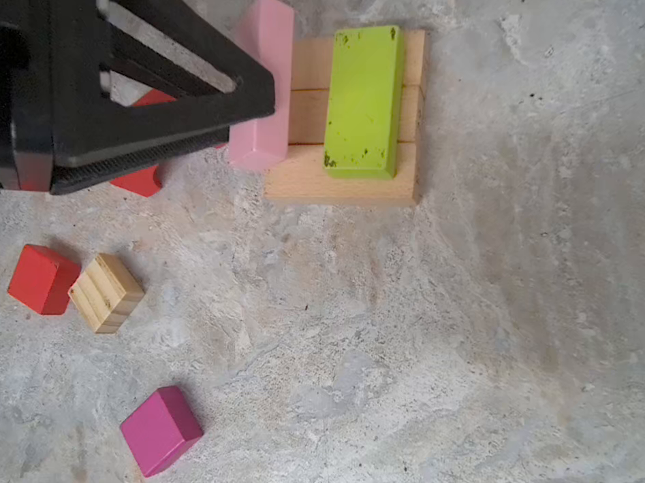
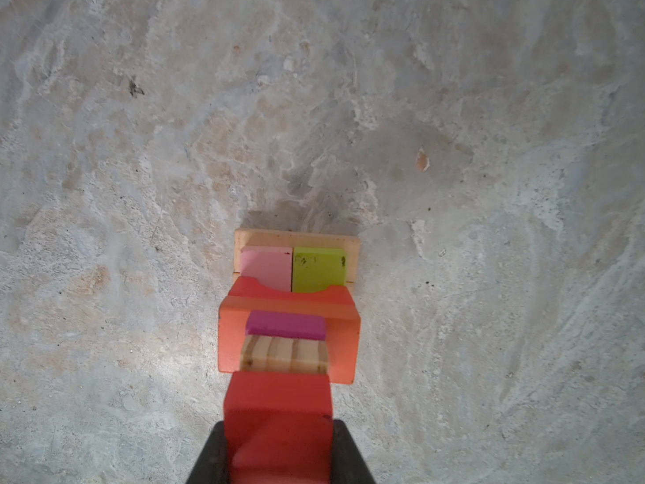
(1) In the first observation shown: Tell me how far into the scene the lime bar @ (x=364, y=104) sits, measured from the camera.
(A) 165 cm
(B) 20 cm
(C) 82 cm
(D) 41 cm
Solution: (B) 20 cm
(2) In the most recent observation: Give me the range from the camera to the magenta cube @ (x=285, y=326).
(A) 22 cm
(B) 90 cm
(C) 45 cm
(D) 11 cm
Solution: (D) 11 cm
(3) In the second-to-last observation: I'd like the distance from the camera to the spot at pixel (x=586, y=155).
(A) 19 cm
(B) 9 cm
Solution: (A) 19 cm
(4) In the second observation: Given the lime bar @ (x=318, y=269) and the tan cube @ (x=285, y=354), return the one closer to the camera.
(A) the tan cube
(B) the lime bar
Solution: (A) the tan cube
